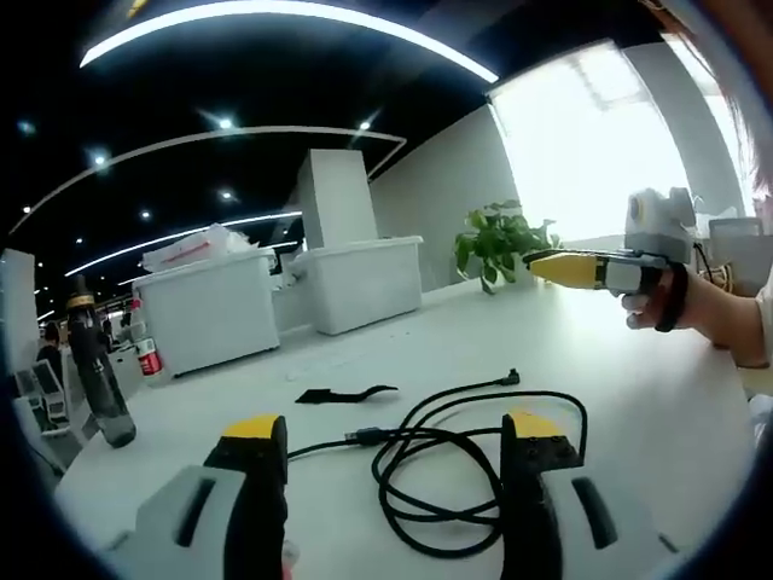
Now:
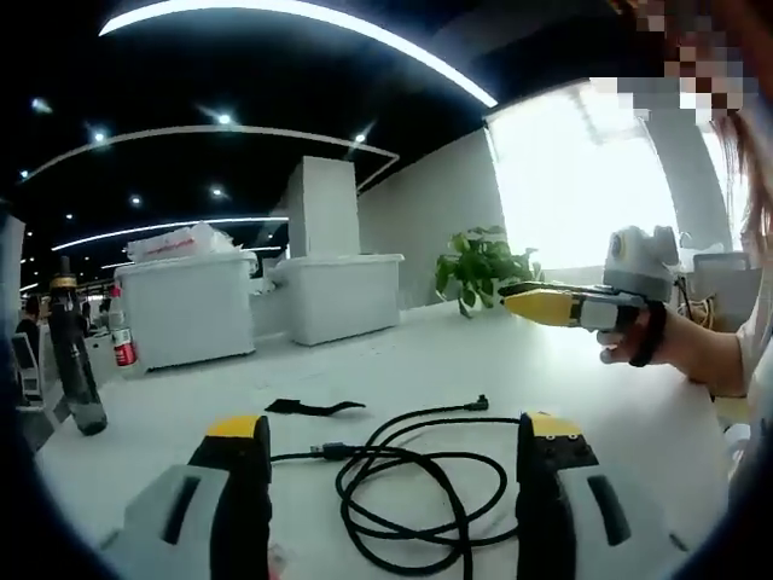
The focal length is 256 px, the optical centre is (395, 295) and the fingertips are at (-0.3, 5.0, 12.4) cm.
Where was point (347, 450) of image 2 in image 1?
[381, 435]
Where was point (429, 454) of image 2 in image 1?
[464, 432]
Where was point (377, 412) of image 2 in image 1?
[409, 394]
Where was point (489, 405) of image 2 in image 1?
[520, 379]
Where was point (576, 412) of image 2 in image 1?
[602, 385]
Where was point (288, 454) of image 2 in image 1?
[321, 444]
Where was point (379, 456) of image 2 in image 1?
[415, 437]
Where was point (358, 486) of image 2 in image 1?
[395, 469]
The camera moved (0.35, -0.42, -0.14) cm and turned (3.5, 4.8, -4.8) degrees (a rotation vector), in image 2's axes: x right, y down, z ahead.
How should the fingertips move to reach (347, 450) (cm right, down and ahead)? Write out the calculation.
Match in image 1: (381, 435)
Lens distortion: too large to triangulate
Depth: about 18.4 cm
Right of the camera: about -4.0 cm
Down from the camera: about 13.1 cm
Offset = (right, down, depth) - fingertips = (-4.0, 13.1, 18.4) - (-0.3, 5.0, 12.4) = (-3.7, 8.1, 6.0) cm
Between the fingers? no
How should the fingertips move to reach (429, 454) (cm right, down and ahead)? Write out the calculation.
Match in image 1: (464, 432)
Lens distortion: too large to triangulate
Depth: about 17.0 cm
Right of the camera: about 2.7 cm
Down from the camera: about 12.5 cm
Offset = (right, down, depth) - fingertips = (2.7, 12.5, 17.0) - (-0.3, 5.0, 12.4) = (3.0, 7.5, 4.6) cm
Between the fingers? no
